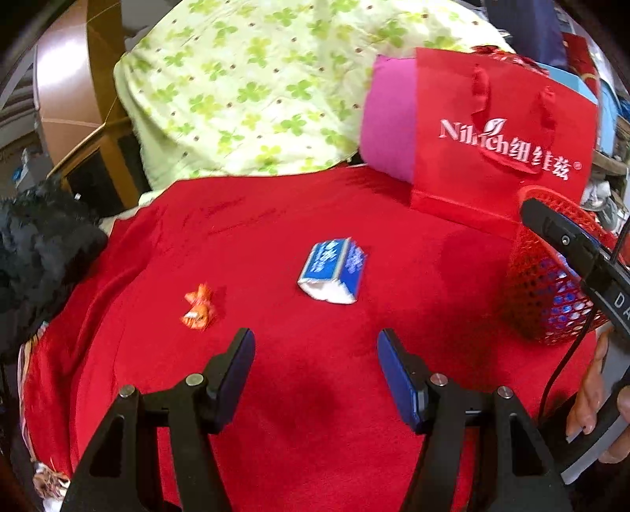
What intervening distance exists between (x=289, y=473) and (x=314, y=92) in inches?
42.66

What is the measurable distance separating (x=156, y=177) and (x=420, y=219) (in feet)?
3.451

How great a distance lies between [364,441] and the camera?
18.6cm

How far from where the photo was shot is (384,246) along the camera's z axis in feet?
1.273

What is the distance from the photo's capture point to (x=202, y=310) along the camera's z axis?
0.335 metres

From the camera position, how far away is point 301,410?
0.222 meters

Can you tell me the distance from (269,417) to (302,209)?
0.422 m

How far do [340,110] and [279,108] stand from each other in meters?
0.237

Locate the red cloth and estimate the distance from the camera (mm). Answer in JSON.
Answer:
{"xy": [275, 394], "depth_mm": 240}

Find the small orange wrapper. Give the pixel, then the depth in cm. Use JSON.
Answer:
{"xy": [198, 309], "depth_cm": 33.6}

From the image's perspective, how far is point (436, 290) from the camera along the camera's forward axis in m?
0.307

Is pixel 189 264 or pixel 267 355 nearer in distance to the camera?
pixel 267 355

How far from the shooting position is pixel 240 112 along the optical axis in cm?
76.3

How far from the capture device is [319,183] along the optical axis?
0.631 meters

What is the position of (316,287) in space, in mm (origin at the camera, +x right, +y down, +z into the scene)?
(2, 23, 312)

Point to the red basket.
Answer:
(551, 275)

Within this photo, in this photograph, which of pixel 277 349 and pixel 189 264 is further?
pixel 189 264

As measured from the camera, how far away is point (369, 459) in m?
0.171

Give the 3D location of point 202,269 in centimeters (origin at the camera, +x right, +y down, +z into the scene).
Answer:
(-21.9, -0.2, 43.7)

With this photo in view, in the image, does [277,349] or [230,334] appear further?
[230,334]
